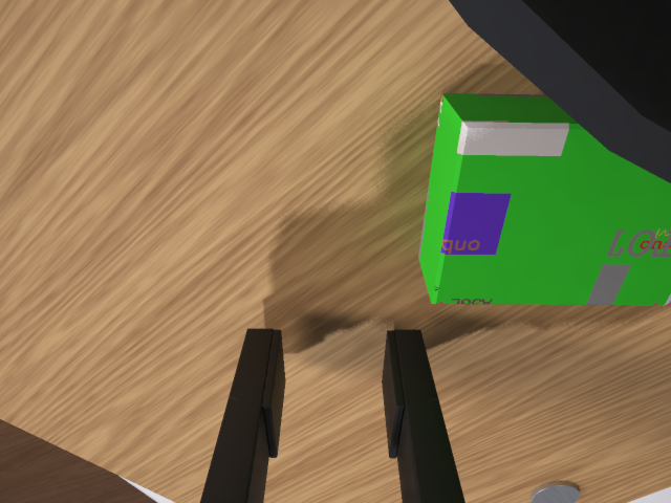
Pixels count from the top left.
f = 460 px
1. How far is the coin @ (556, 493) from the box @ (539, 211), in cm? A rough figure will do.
15 cm
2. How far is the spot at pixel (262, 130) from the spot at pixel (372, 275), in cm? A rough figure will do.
5 cm
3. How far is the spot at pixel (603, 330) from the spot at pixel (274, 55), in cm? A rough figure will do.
12 cm
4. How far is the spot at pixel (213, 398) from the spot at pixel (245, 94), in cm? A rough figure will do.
10 cm
